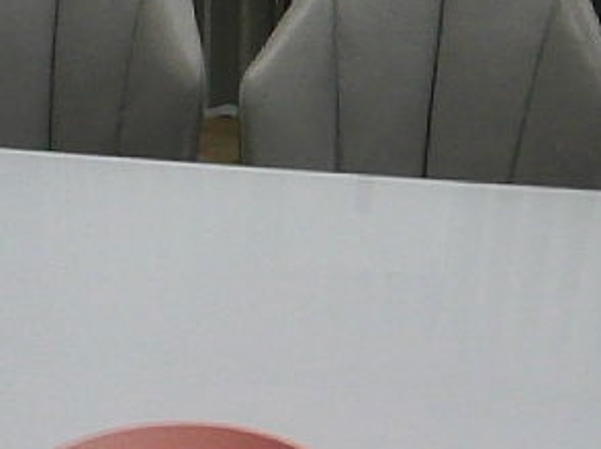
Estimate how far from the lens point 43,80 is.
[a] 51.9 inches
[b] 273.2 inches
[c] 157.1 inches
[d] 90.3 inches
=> a
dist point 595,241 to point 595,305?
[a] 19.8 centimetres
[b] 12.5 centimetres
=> b
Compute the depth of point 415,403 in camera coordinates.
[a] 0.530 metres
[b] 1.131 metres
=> a
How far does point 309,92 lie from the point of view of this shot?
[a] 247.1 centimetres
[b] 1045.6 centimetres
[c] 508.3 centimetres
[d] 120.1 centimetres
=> d
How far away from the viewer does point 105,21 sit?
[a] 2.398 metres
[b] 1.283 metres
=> b
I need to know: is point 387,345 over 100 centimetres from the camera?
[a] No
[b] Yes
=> a
